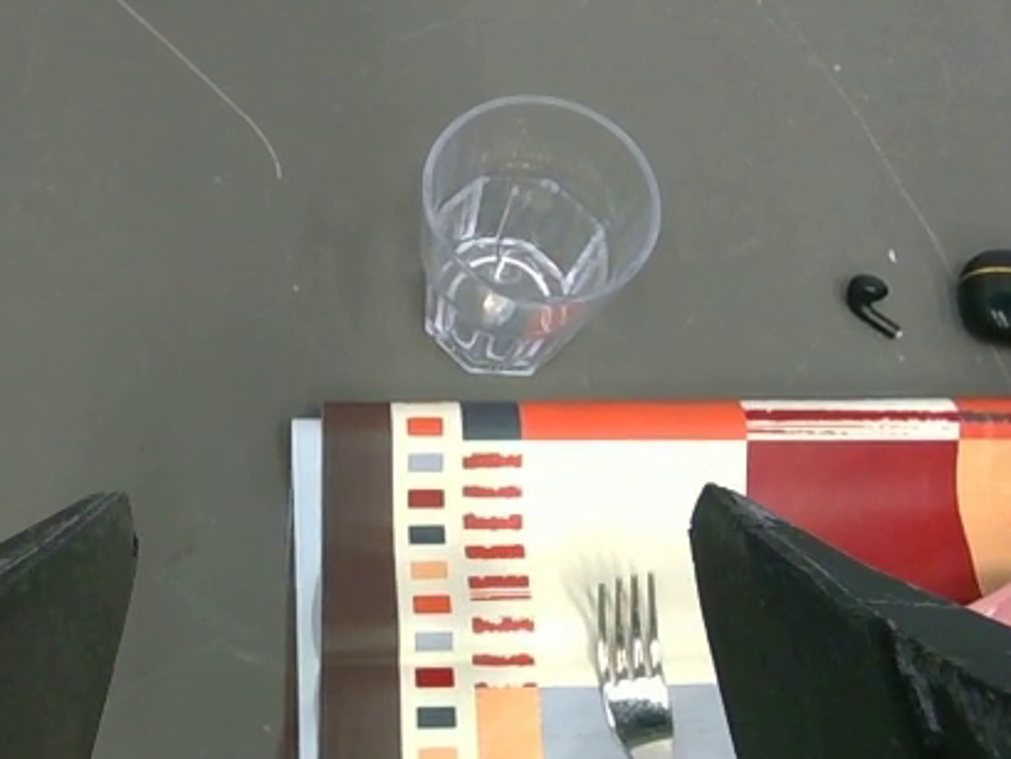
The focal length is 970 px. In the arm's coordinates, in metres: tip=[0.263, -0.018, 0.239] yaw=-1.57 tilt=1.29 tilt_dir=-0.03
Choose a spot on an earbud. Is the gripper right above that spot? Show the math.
Earbud: pixel (866, 290)
Where the gripper would land: (360, 690)
Error right in the picture ≈ 0.219 m
Error up in the picture ≈ 0.171 m
Picture right, in the arm's axes = (cos(yaw), sin(yaw)) = (cos(-1.57), sin(-1.57)) = (0.001, -1.000)
Picture up, in the arm's axes = (-sin(yaw), cos(yaw)) = (1.000, 0.001)
Move = error right · picture right + error up · picture up = 0.219 · (0.001, -1.000) + 0.171 · (1.000, 0.001) = (0.171, -0.219) m
Target = tip + move = (0.263, -0.018) + (0.171, -0.219) = (0.434, -0.237) m
Distance to move = √(0.171² + (-0.219)²) = 0.278 m
Lined up (within 0.02 m)? 0.278 ≥ 0.02, so no
